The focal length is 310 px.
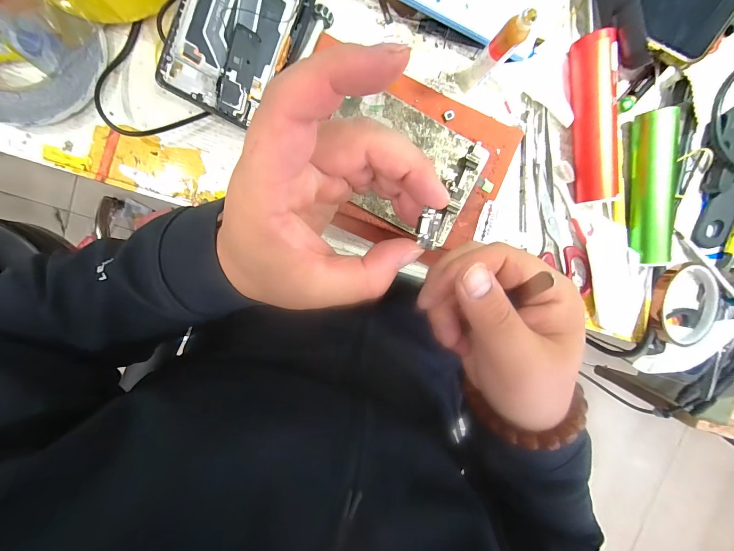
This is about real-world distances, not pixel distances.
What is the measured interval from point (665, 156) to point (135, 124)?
476 mm

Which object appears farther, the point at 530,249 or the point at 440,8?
the point at 530,249

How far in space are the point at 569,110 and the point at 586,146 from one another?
0.037 metres

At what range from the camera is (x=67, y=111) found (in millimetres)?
247

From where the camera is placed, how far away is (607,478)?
1448 mm

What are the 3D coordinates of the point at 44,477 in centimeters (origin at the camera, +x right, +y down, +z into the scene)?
(-14.2, 8.9, 13.6)

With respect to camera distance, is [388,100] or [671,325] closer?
[388,100]

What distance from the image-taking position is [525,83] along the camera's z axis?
0.289 m

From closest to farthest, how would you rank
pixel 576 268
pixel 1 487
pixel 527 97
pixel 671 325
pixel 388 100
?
pixel 1 487, pixel 388 100, pixel 527 97, pixel 576 268, pixel 671 325

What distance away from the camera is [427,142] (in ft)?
0.835

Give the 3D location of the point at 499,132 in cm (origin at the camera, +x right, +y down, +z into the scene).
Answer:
(12.5, -13.4, 29.1)

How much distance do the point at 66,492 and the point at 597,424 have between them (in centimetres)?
181.7

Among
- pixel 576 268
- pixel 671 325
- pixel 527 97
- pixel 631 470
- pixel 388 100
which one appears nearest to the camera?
pixel 388 100

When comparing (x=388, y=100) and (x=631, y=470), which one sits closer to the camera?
(x=388, y=100)

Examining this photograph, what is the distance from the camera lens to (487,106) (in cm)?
29.2

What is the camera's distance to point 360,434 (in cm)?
20.0

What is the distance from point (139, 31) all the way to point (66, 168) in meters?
0.129

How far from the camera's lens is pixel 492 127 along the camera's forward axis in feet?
0.957

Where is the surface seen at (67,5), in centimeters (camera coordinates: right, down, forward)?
(-22.0, -19.8, 22.7)

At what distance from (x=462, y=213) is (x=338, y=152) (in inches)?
6.37

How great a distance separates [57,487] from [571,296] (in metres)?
0.263

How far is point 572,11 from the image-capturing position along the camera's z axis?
288 millimetres

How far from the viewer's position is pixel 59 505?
13.2 cm
